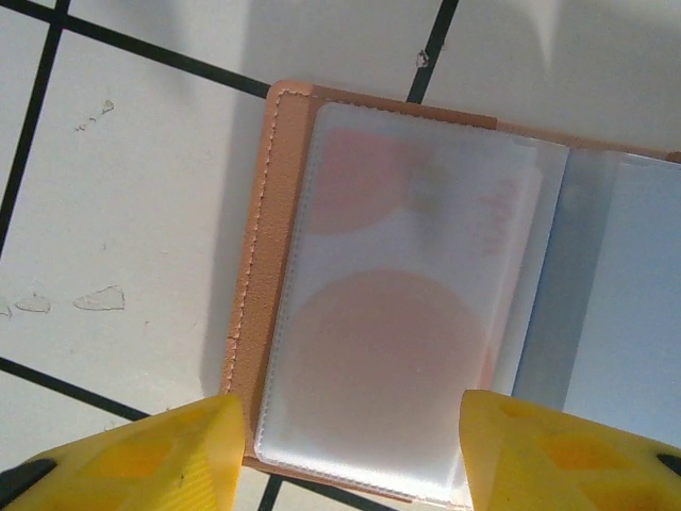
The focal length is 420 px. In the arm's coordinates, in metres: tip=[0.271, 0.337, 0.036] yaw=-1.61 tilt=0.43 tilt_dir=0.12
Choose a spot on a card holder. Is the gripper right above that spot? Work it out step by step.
Card holder: at (372, 298)
Spot straight below the gripper: (353, 390)
Gap right in the image ≈ 0.006 m
Gap up in the image ≈ 0.024 m
Image right, in the arm's axes = (cos(yaw), sin(yaw)) = (cos(-1.61), sin(-1.61)) = (-0.039, -0.999)
Image up, in the arm's axes = (-sin(yaw), cos(yaw)) = (0.999, -0.039)
Move = gap right × image right + gap up × image up = 0.006 × (-0.039, -0.999) + 0.024 × (0.999, -0.039) = (0.024, -0.007) m
Goal = tip + move = (0.271, 0.337) + (0.024, -0.007) = (0.295, 0.330) m
Distance to move = √(0.024² + (-0.007)²) = 0.025 m
Lined up (within 0.02 m)? 0.025 ≥ 0.02, so no
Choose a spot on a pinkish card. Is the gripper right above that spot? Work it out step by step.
Pinkish card: at (384, 350)
Spot straight below the gripper: (353, 390)
Gap right in the image ≈ 0.009 m
Gap up in the image ≈ 0.010 m
Image right, in the arm's axes = (cos(yaw), sin(yaw)) = (cos(-1.61), sin(-1.61)) = (-0.039, -0.999)
Image up, in the arm's axes = (-sin(yaw), cos(yaw)) = (0.999, -0.039)
Move = gap right × image right + gap up × image up = 0.009 × (-0.039, -0.999) + 0.010 × (0.999, -0.039) = (0.010, -0.009) m
Goal = tip + move = (0.271, 0.337) + (0.010, -0.009) = (0.281, 0.328) m
Distance to move = √(0.010² + (-0.009)²) = 0.013 m
Lined up (within 0.02 m)? 0.013 < 0.02, so yes
